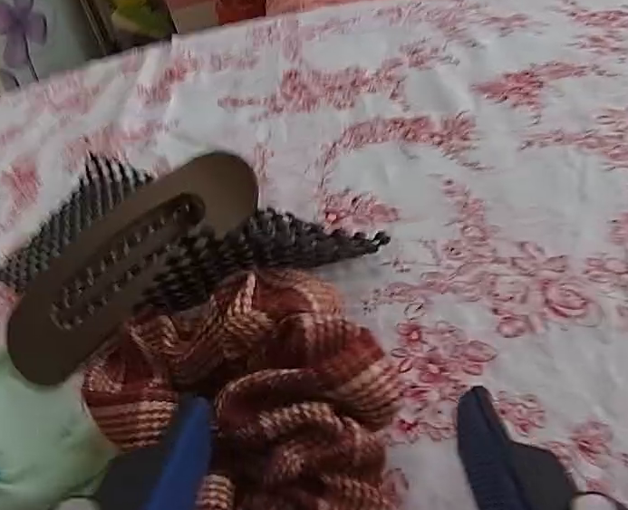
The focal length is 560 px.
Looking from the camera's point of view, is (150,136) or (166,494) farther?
(150,136)

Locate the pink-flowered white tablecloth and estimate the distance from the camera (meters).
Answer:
[613, 241], 0.168 meters

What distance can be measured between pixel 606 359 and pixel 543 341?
0.02 metres

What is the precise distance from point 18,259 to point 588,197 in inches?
9.41

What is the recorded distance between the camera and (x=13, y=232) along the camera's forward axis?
24.7 centimetres

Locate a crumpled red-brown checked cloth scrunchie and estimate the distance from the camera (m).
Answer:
(286, 449), 0.119 m

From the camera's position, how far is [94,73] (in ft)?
1.17

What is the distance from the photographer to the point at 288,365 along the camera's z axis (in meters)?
0.13

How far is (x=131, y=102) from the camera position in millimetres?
301

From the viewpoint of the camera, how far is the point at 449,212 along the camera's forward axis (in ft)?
0.63

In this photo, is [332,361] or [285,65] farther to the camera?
[285,65]

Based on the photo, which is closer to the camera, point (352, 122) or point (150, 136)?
point (352, 122)

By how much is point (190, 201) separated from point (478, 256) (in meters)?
0.10

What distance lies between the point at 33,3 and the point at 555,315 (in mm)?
2067

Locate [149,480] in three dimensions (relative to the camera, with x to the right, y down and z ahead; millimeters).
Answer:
(-28, 37, 85)

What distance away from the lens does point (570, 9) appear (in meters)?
0.29

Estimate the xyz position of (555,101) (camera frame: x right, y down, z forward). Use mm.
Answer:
(107, -70, 226)

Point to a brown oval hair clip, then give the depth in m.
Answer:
(132, 277), 0.168 m

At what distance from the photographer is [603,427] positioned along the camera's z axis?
12.9 centimetres

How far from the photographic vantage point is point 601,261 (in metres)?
0.16
